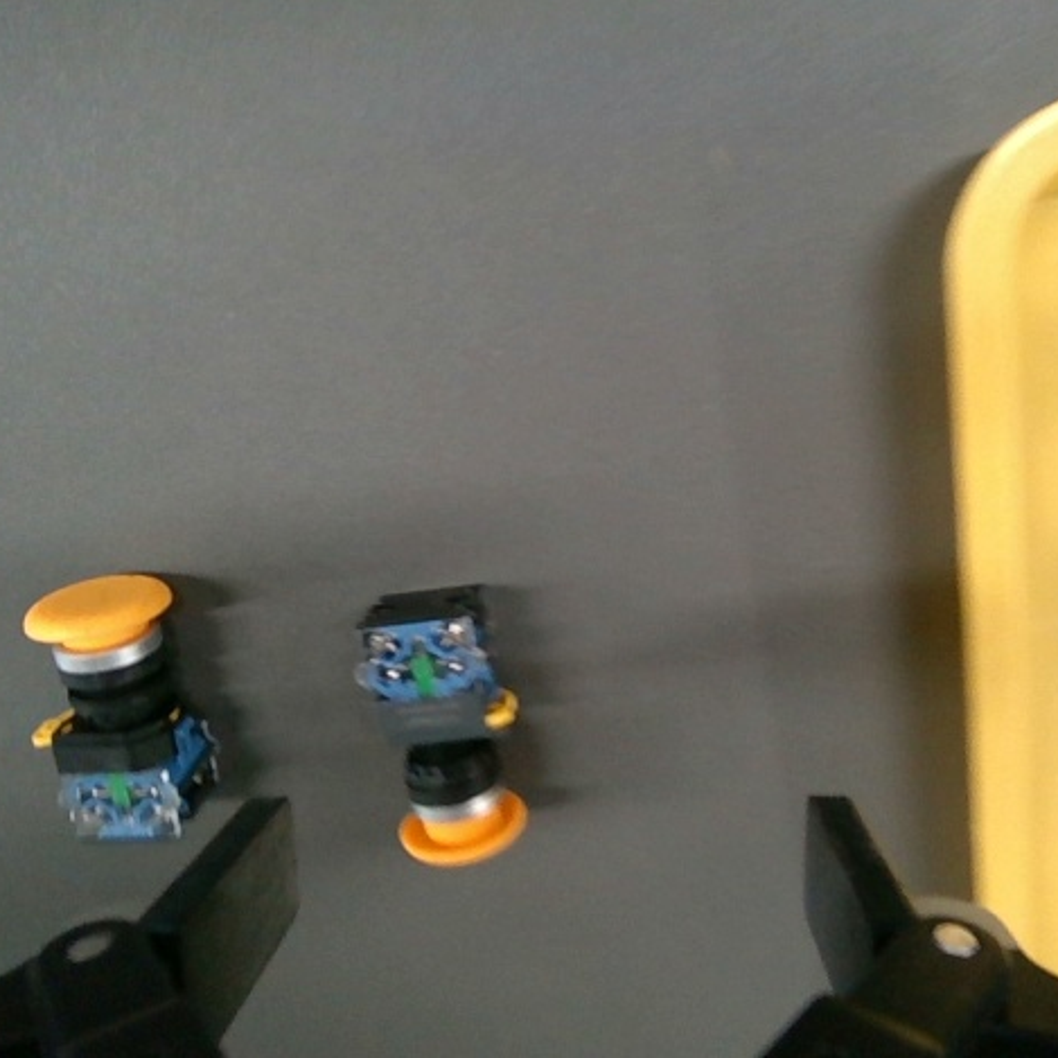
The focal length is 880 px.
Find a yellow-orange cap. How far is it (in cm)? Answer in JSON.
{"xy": [104, 612], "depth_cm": 25.1}
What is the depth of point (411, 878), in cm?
30.6
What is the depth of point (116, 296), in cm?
25.1
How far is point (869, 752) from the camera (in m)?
0.287
